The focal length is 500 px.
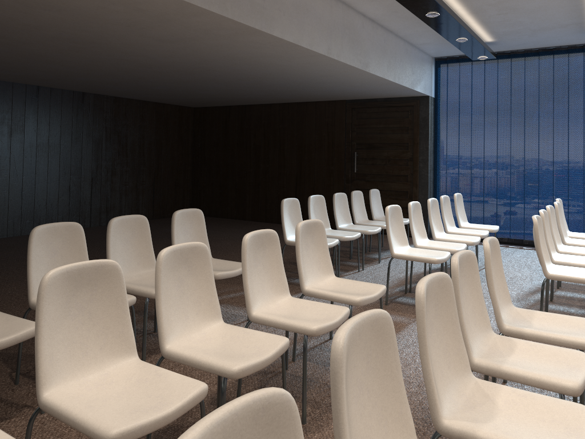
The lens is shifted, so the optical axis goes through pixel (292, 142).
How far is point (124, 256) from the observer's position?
11.7 feet

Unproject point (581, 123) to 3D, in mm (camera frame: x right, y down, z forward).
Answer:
(4396, -279, 7606)

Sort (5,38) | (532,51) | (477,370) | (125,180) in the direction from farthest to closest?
(125,180), (532,51), (5,38), (477,370)

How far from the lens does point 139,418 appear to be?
5.42ft

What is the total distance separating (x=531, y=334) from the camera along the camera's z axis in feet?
8.40

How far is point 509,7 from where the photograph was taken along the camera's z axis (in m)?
5.89

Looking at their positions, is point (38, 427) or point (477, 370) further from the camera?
point (38, 427)

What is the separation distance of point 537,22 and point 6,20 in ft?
19.8

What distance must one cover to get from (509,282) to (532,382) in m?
3.87

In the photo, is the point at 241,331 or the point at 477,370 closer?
the point at 477,370

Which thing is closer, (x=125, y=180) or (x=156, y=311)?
(x=156, y=311)

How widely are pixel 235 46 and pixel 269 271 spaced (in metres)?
2.73

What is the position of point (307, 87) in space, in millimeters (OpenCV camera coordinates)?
(238, -865, 7887)

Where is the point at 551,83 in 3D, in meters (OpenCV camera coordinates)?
(4.05, -0.92, 7.85)

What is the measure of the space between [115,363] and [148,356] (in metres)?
1.39

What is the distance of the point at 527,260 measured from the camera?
22.6 feet

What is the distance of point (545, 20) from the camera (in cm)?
637

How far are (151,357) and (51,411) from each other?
5.46ft

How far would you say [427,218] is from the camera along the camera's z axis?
857 centimetres

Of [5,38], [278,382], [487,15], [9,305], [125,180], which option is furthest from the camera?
[125,180]

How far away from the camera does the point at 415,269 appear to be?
6.15 m

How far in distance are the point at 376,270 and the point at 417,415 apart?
3477 millimetres

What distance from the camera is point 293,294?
4.91m
